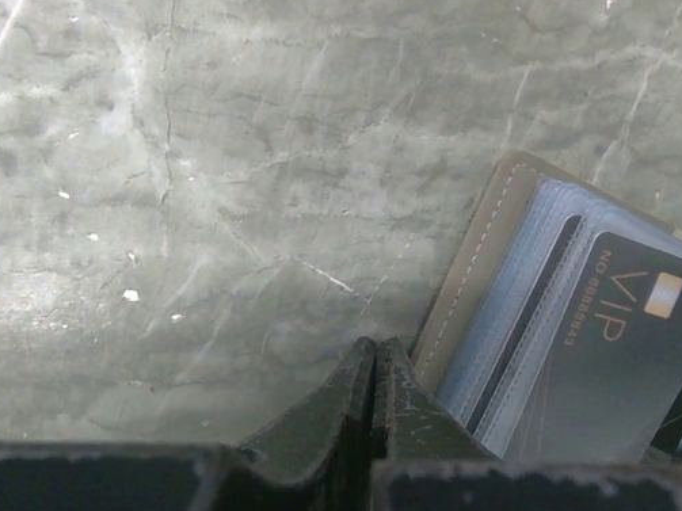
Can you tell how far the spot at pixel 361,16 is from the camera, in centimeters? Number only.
13.4
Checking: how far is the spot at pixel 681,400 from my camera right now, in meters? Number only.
0.157
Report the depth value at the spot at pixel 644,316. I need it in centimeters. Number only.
14.7
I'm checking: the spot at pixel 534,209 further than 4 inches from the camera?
yes
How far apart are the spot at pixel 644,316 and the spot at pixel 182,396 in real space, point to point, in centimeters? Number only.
12.1
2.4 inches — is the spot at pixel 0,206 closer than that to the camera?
no
